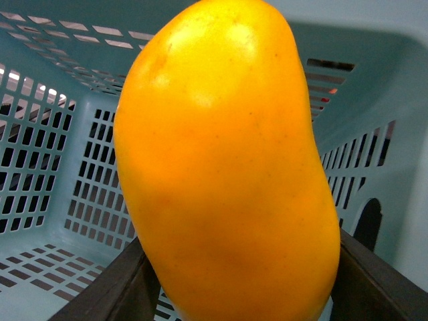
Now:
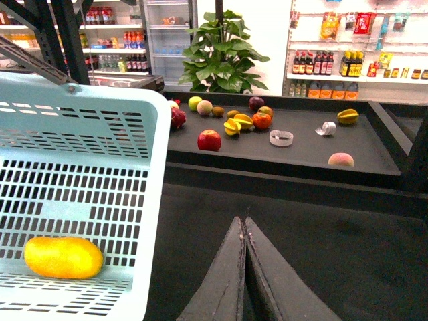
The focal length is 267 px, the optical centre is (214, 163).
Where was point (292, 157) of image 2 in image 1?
out of view
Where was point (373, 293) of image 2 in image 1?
out of view
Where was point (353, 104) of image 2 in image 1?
out of view
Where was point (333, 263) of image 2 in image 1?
out of view
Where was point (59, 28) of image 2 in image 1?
out of view
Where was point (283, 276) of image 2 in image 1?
on the gripper
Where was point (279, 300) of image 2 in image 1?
on the gripper
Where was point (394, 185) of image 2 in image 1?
out of view
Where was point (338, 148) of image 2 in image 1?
out of view
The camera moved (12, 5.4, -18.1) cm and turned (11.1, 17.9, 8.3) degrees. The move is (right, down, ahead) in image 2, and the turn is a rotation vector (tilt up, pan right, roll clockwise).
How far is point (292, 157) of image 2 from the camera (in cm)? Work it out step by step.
In image 1: out of view, so can't triangulate
Depth ≈ 99.9 cm
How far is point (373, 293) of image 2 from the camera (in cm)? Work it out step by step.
In image 1: out of view, so can't triangulate
Depth ≈ 52.8 cm
